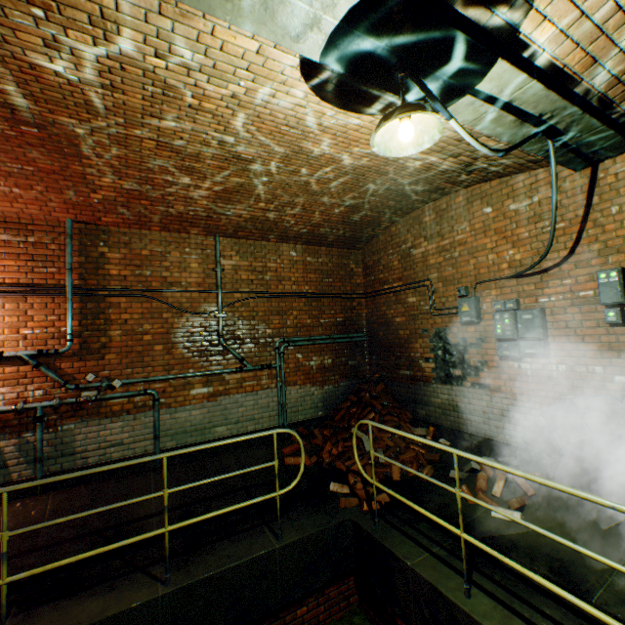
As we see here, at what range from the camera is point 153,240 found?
5.48 metres

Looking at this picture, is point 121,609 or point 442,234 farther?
point 442,234

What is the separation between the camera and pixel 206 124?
10.8ft

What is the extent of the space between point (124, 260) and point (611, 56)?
20.5 feet

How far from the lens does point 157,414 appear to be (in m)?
5.18

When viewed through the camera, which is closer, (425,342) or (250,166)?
(250,166)

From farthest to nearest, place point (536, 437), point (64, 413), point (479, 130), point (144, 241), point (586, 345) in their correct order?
point (144, 241) > point (64, 413) > point (536, 437) > point (586, 345) > point (479, 130)

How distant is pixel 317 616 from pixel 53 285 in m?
5.90

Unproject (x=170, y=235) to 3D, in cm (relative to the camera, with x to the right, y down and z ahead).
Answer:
(-255, -138, 561)

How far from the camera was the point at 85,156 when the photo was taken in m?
3.74

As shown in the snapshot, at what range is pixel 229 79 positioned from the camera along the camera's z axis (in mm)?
2562

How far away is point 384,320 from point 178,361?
4.27 meters

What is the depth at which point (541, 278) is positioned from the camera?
423 centimetres

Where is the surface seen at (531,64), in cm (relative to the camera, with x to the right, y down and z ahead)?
(165, -187, 236)

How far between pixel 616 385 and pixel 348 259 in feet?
16.9

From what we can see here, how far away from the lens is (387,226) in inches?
264

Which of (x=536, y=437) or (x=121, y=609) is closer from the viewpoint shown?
(x=121, y=609)

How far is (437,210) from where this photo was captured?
5660 millimetres

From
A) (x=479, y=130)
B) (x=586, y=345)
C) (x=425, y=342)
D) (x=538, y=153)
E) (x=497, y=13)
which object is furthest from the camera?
(x=425, y=342)

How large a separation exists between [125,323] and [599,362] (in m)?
6.67

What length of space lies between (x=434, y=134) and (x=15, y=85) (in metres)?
3.50

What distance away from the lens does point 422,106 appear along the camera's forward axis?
6.28 feet

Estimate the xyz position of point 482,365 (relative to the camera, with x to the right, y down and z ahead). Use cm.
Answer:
(271, 85, 497)
